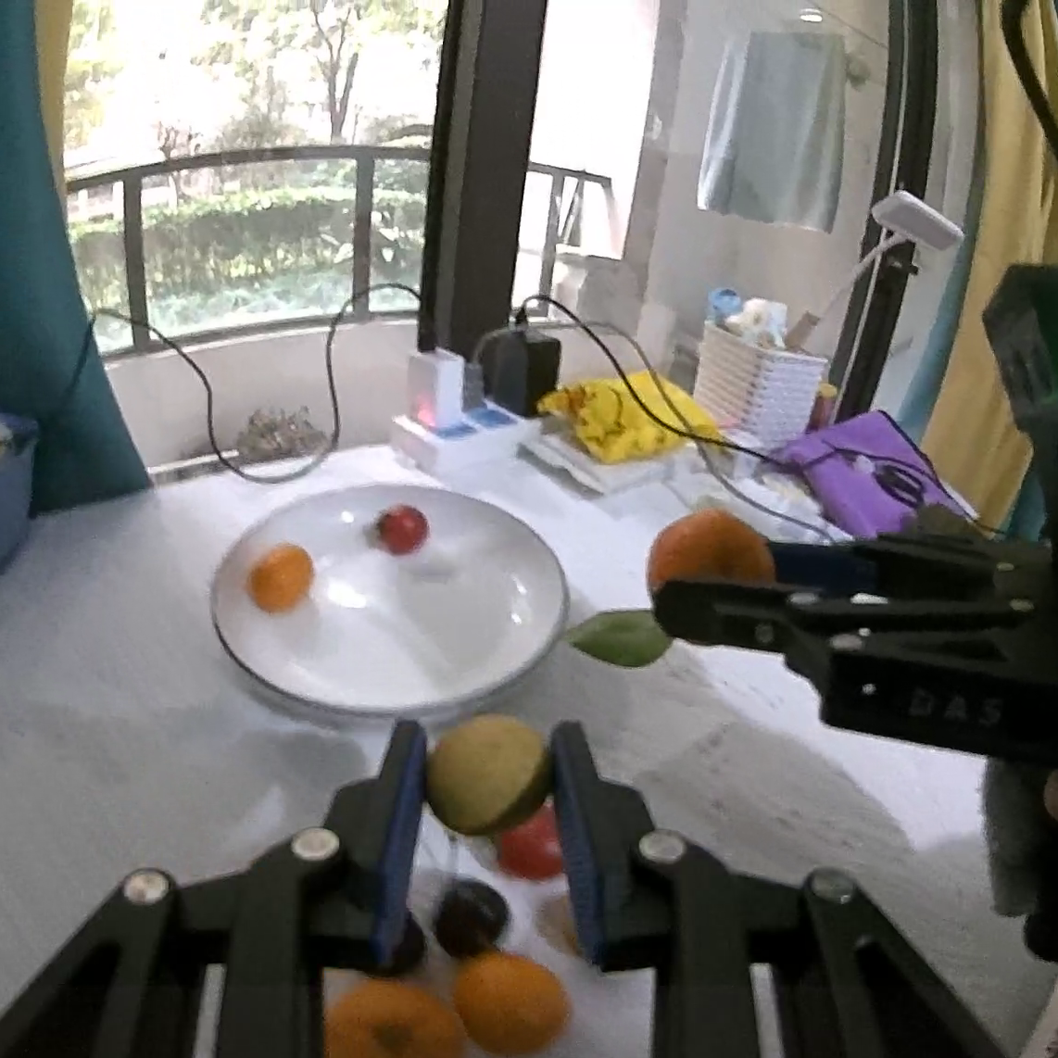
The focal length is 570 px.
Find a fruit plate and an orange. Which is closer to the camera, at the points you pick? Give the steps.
Fruit plate: at (428, 633), depth ≈ 28.7 cm
Orange: at (510, 1001), depth ≈ 13.5 cm
Compare the depths: 13.5 < 28.7
Answer: orange
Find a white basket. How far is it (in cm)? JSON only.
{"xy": [757, 391], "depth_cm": 44.7}
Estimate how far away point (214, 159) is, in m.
0.34
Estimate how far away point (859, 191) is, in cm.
66.6
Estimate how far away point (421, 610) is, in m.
0.30
